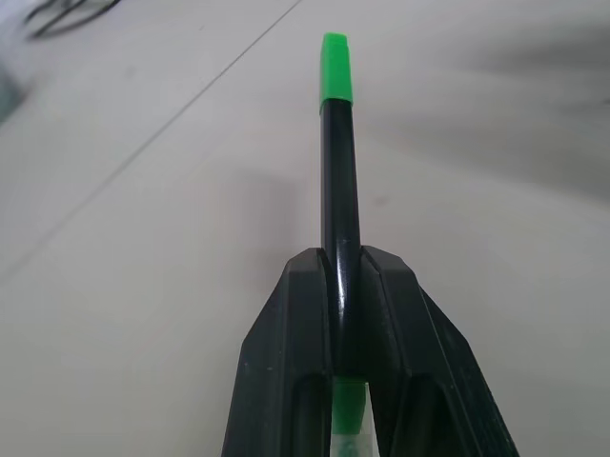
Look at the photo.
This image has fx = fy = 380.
Input: Now determine: the cap located at x=335, y=69 or the spot at x=300, y=307, which is farther from the camera?
Output: The cap located at x=335, y=69
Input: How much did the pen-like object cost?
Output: The photo doesn't show what it cost, so I can't tell.
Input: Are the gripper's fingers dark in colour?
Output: Yes, the gripper's fingers are dark.
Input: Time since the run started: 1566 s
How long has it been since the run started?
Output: 1566 s
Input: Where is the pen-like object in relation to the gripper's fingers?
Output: It is between the gripper's two fingers.
